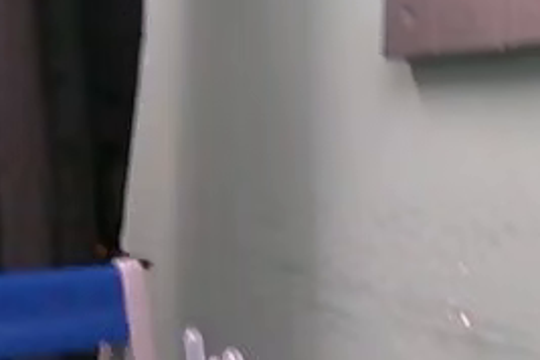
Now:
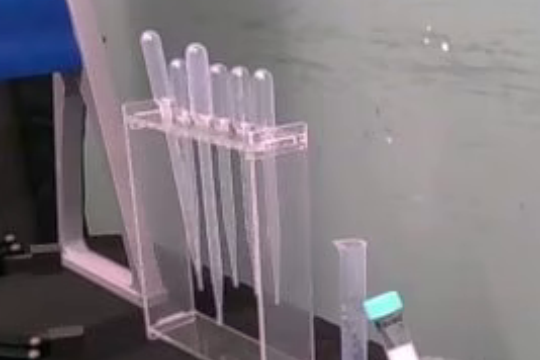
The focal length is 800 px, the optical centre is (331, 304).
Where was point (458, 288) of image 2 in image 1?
out of view
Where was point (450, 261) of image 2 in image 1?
out of view
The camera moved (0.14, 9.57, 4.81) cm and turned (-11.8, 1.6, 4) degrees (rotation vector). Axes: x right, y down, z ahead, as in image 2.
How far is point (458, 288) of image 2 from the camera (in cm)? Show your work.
Match in image 1: out of view, so can't triangulate
Estimated depth ≈ 92.2 cm
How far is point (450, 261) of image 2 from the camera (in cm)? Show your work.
Match in image 1: out of view, so can't triangulate
Estimated depth ≈ 91.9 cm
